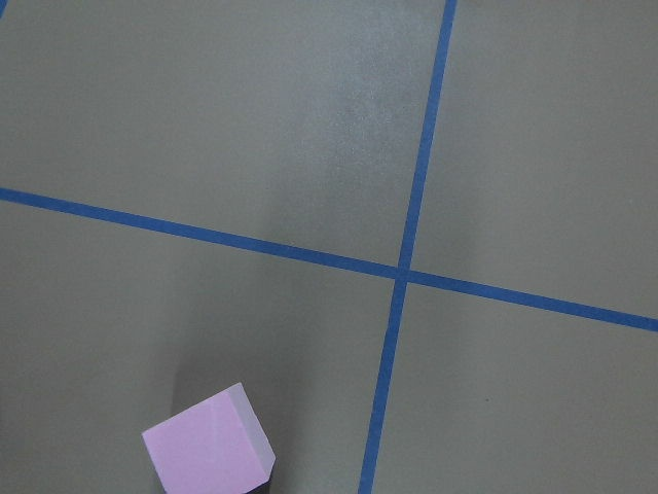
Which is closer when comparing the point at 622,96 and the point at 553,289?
the point at 553,289

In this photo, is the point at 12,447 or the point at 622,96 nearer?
the point at 12,447

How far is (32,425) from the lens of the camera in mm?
361

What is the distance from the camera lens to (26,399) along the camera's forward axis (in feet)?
1.20

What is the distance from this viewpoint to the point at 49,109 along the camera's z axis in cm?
40.8

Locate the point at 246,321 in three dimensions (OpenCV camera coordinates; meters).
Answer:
(-0.066, 0.061, 0.378)

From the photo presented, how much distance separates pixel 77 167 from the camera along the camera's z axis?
15.72 inches

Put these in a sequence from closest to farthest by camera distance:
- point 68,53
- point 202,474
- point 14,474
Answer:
point 202,474 < point 14,474 < point 68,53

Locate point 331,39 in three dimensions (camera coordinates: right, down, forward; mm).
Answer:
(2, -184, 425)

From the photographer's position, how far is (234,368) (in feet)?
1.22

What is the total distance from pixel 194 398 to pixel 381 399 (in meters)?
0.14

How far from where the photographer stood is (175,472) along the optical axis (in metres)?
0.30

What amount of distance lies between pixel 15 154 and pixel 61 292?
0.416 ft

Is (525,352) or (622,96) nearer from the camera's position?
(525,352)

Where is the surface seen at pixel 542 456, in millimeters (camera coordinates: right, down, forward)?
(164, 162, 364)

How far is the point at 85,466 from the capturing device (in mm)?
356

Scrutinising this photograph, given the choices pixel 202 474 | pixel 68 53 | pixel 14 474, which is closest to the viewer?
pixel 202 474

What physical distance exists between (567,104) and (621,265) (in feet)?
0.48

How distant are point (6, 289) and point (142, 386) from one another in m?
0.14

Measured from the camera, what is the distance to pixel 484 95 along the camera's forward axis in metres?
0.42

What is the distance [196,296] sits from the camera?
0.38m

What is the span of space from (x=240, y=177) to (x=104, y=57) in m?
0.17

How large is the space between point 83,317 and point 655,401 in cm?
45.7
